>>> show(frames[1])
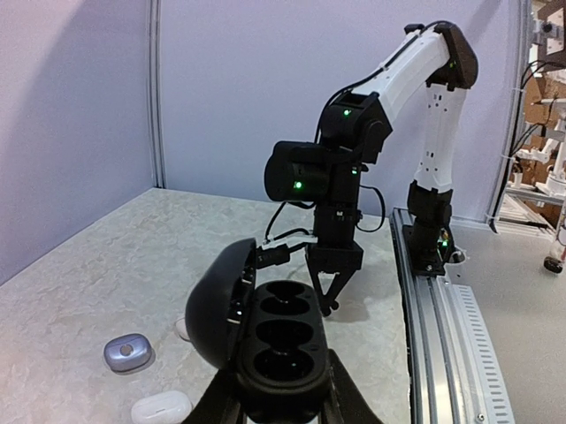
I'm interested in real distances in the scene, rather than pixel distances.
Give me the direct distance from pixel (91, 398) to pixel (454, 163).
88 centimeters
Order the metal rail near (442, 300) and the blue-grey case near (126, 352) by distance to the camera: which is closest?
the blue-grey case
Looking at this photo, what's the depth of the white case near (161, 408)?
24 centimeters
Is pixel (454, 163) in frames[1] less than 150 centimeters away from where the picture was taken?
yes
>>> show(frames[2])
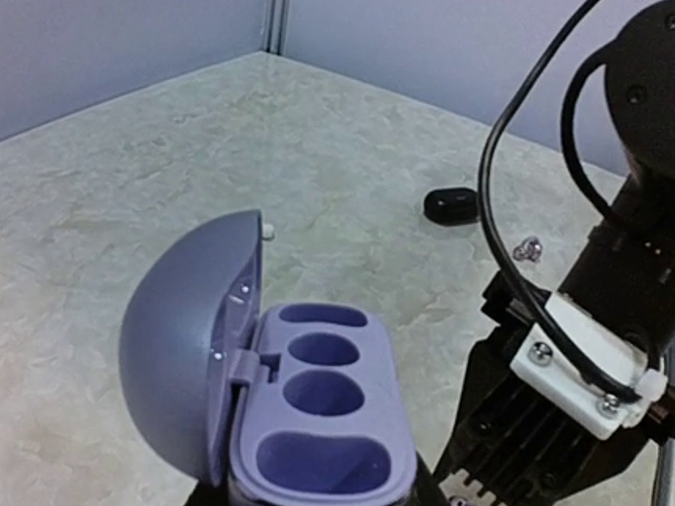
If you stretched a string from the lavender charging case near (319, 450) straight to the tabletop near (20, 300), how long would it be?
36 centimeters
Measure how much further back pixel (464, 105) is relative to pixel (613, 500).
54 centimeters
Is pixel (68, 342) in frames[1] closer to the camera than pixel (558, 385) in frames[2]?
no
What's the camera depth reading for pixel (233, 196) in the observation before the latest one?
91 centimeters
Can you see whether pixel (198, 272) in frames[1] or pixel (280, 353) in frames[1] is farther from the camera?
pixel (198, 272) in frames[1]
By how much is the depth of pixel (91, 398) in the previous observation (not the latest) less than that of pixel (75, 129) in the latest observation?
31 centimeters
